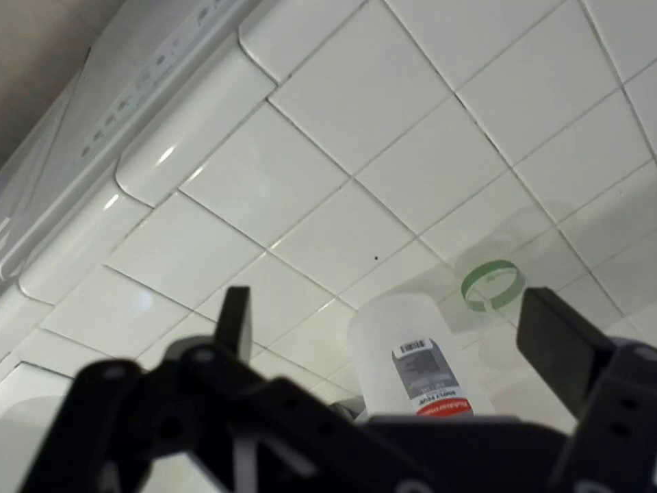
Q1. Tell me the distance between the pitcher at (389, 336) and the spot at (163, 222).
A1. 10.1 inches

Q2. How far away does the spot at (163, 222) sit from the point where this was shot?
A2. 17.5 inches

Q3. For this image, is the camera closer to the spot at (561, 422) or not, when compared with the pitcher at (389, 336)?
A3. nope

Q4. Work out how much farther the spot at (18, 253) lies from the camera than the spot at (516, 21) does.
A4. 4.1 inches

